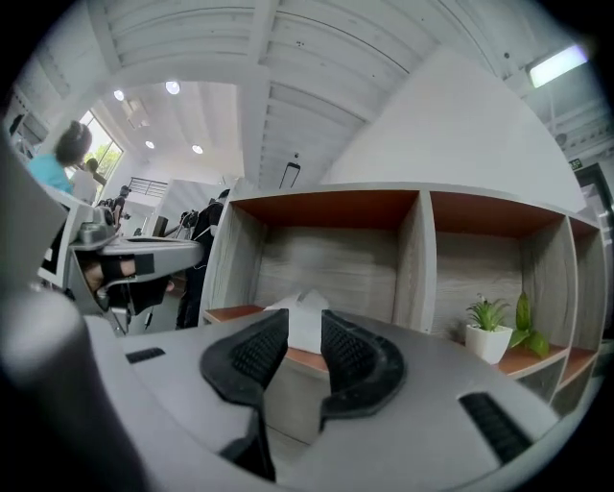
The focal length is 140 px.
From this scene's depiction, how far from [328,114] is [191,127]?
4632mm

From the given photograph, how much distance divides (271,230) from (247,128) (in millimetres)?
1809

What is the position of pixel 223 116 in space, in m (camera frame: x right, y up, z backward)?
(-2.239, 3.364, -2.876)

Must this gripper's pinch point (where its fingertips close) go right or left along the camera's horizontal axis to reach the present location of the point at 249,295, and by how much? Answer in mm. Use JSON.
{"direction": "left", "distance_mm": 125}

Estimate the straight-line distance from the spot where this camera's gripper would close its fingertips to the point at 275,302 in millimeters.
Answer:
224

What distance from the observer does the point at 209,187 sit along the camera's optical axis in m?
3.694

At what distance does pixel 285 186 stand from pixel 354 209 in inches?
89.02

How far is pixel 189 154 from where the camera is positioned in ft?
13.471

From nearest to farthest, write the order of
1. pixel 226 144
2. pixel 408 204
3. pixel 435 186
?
pixel 435 186
pixel 408 204
pixel 226 144

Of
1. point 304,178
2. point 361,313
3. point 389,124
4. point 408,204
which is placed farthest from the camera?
point 304,178

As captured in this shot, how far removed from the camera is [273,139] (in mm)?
1764

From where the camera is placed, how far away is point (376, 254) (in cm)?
25.5

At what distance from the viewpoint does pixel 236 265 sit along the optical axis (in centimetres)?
27.9

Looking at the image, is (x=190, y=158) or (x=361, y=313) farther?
(x=190, y=158)

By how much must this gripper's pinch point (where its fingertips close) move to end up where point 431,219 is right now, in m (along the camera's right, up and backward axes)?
(0.135, 0.075, -0.014)

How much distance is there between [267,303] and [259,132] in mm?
2068

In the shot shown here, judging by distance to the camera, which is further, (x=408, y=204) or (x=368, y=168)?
(x=368, y=168)

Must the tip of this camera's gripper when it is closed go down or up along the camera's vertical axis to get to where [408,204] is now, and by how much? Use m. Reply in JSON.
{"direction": "up", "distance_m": 0.101}

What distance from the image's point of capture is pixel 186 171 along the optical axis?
166.51 inches

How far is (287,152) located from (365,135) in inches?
46.10

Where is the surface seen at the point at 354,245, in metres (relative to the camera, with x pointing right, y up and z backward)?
(0.096, -0.009, -0.276)

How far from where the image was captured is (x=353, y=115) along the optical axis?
1257 mm

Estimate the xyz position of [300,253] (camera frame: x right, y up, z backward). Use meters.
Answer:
(-0.011, -0.027, -0.316)

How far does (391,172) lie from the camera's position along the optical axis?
0.867 m

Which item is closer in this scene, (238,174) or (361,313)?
(361,313)

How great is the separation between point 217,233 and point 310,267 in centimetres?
19.3

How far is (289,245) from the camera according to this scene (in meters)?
0.332
